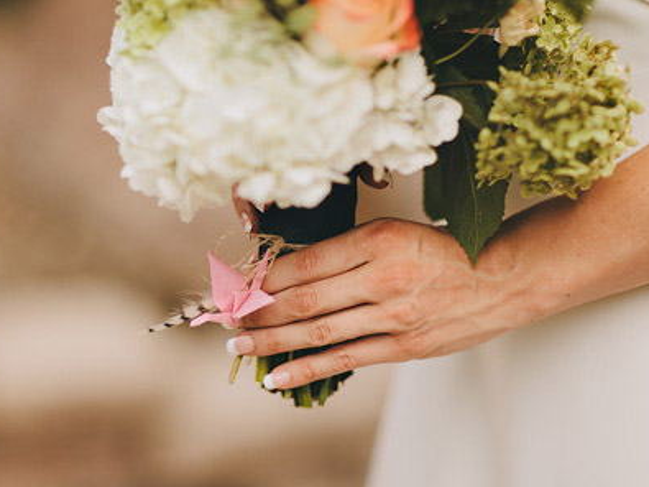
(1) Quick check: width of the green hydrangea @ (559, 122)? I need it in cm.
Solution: 9.4 cm
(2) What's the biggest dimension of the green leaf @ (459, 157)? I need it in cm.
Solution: 12.6 cm
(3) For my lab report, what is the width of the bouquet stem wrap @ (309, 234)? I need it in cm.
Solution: 5.8 cm
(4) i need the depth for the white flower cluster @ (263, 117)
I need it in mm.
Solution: 586 mm
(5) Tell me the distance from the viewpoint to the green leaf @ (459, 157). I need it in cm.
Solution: 69.3 cm
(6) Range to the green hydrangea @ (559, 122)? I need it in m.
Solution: 0.621 m
